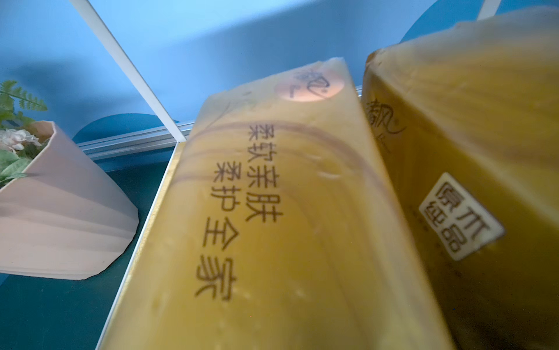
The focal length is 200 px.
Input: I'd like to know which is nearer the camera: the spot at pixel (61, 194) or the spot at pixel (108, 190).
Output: the spot at pixel (61, 194)
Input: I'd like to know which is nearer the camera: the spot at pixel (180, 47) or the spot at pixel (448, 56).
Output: the spot at pixel (448, 56)
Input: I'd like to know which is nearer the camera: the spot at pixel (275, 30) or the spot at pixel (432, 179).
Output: the spot at pixel (432, 179)
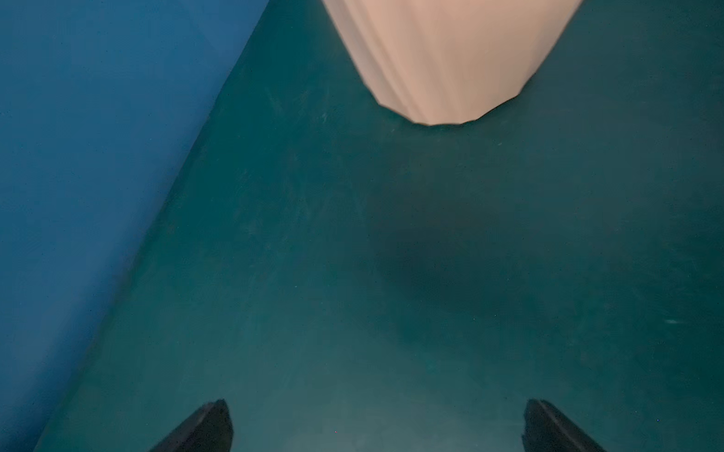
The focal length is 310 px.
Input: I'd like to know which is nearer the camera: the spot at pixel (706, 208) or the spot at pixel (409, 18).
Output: the spot at pixel (409, 18)
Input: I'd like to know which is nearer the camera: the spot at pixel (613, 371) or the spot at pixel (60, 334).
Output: the spot at pixel (613, 371)
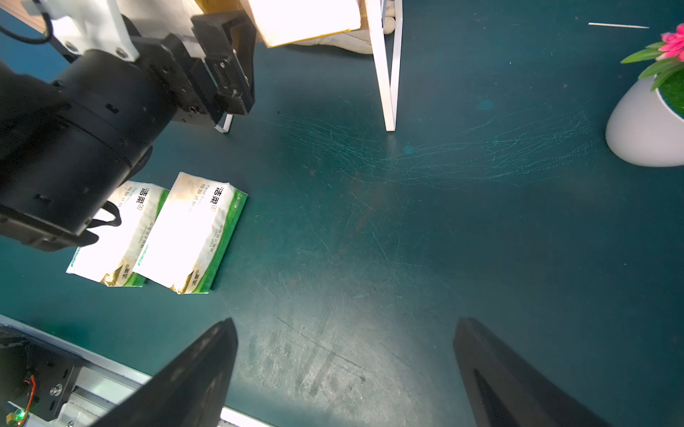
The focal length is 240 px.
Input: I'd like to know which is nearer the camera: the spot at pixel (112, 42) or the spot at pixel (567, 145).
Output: the spot at pixel (112, 42)
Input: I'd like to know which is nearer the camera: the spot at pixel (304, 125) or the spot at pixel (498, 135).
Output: the spot at pixel (498, 135)
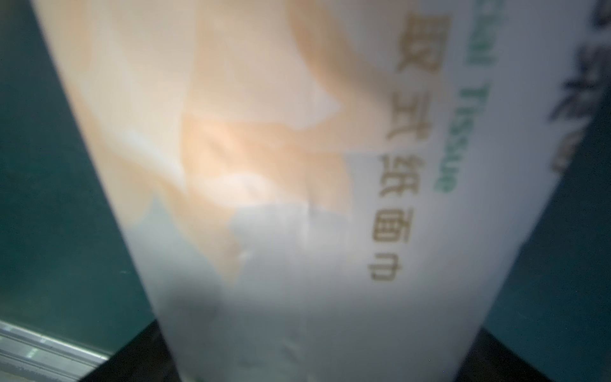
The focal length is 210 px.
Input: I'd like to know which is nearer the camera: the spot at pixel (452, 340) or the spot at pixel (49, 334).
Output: the spot at pixel (452, 340)
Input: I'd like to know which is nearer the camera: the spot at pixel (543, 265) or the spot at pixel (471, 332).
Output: the spot at pixel (471, 332)
